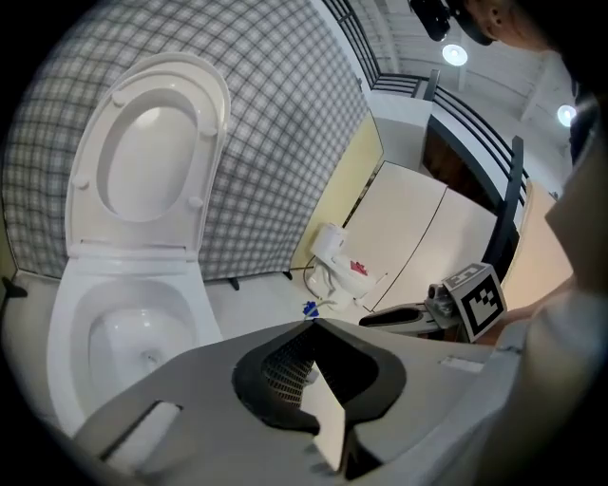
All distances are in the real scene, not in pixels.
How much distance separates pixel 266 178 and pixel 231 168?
20.3cm

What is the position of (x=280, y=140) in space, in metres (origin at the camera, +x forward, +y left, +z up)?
(0.653, 0.135, 0.553)

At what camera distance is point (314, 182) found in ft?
3.318

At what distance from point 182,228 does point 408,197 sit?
204.2 centimetres

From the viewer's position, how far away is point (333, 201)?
1362mm

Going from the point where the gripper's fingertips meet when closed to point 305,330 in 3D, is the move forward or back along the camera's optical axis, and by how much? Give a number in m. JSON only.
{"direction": "back", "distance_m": 0.020}

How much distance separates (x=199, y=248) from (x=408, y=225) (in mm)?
1911

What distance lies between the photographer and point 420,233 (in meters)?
1.411

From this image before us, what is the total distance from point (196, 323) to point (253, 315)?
2.066ft

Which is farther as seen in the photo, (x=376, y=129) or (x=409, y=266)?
(x=409, y=266)

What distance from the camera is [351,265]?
3.827 ft

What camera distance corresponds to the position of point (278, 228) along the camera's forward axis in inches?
39.57

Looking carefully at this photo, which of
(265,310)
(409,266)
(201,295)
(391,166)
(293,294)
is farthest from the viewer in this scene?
(391,166)

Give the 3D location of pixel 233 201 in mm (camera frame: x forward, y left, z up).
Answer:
(666, 371, 219)

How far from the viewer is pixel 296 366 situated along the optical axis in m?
0.077

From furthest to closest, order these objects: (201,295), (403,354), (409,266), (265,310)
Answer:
(409,266), (265,310), (201,295), (403,354)

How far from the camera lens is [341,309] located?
1.260 metres

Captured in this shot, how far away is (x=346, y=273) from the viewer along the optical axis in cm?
112.5

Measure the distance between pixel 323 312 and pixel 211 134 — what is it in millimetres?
1286

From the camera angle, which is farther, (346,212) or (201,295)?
(346,212)

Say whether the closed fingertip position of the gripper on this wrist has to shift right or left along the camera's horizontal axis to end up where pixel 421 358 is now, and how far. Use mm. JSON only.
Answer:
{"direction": "right", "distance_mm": 42}

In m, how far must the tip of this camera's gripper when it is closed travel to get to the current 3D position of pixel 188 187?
0.407

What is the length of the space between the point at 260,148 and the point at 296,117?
0.915 feet

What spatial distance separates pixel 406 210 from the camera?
1.513 metres

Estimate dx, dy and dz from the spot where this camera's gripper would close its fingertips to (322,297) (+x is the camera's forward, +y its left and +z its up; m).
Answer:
(1.204, -0.144, -0.450)

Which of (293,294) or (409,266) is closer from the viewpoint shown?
(293,294)

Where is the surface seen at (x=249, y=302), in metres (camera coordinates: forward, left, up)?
(0.871, 0.375, -0.380)
